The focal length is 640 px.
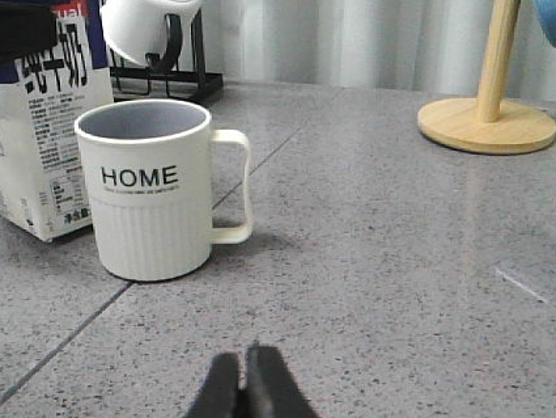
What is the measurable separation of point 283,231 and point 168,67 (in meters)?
0.27

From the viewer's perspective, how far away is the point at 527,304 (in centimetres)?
38.2

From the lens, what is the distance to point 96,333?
1.170 feet

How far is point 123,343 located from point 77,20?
0.20 meters

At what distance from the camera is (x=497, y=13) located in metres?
0.59

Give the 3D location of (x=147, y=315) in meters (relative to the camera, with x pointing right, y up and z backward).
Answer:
(-0.076, -0.062, -0.372)

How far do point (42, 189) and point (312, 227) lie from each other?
0.622 feet

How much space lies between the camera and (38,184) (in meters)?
0.42

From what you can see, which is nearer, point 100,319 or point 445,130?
point 100,319

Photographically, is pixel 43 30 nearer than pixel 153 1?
Yes

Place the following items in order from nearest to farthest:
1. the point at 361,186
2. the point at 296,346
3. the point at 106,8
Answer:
1. the point at 296,346
2. the point at 361,186
3. the point at 106,8

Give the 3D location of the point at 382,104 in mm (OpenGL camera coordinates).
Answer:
(116, 116, -729)

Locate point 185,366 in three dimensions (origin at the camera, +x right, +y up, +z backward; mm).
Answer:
(-48, -82, -331)

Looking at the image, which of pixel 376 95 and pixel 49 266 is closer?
pixel 49 266

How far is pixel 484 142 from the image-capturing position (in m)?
0.58

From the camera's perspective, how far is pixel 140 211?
37.5 cm

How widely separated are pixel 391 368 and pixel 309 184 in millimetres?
233

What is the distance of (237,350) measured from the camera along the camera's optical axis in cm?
34.3

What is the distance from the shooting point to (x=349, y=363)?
33.4cm

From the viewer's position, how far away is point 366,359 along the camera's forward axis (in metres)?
0.34

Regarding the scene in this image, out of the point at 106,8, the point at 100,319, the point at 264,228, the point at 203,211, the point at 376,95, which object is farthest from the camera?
the point at 376,95

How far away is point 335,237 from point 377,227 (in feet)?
0.11

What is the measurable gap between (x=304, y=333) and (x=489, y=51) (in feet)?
1.23
